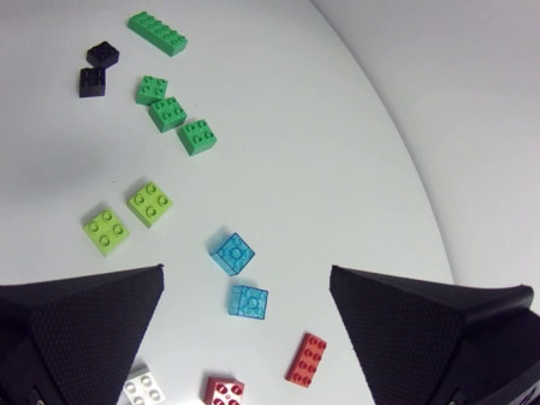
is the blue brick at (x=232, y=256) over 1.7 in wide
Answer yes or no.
no
